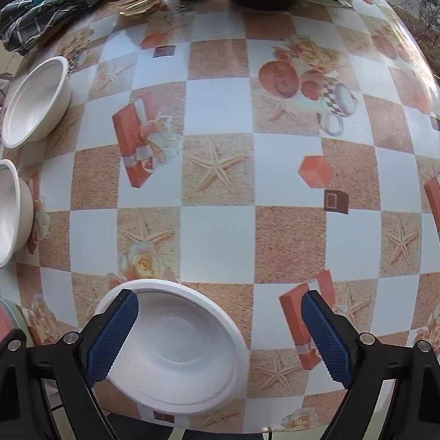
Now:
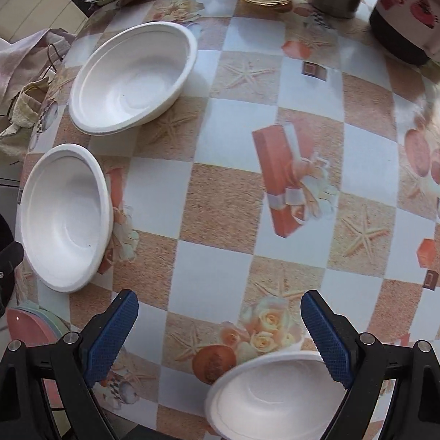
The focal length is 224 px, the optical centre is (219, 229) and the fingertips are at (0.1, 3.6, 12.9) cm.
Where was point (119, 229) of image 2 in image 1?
[39, 215]
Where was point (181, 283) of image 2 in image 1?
[76, 245]
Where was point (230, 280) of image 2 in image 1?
[104, 234]
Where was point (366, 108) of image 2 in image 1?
[212, 61]
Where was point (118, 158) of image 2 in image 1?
[36, 165]
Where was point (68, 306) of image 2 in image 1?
[18, 291]
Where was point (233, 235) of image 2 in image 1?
[102, 196]
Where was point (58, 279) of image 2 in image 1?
out of view
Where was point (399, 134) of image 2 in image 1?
[252, 69]
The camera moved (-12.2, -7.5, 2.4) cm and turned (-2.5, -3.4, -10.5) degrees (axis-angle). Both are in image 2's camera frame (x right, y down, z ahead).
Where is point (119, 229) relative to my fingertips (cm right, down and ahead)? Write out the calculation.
In image 1: (39, 215)
Lens distortion: too large to triangulate
Depth by eye ≈ 22.3 cm
Right of the camera ≈ -10.6 cm
Down from the camera ≈ 0.0 cm
Offset = (right, down, depth) - fingertips = (-10.6, 0.0, 22.3) - (0.1, 3.6, 12.9) = (-10.7, -3.6, 9.4) cm
Between the fingers? no
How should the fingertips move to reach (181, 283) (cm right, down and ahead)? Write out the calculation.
In image 1: (76, 245)
Lens distortion: too large to triangulate
Depth by eye ≈ 21.6 cm
Right of the camera ≈ -3.7 cm
Down from the camera ≈ 5.4 cm
Offset = (right, down, depth) - fingertips = (-3.7, 5.4, 21.6) - (0.1, 3.6, 12.9) = (-3.8, 1.8, 8.7) cm
Between the fingers? no
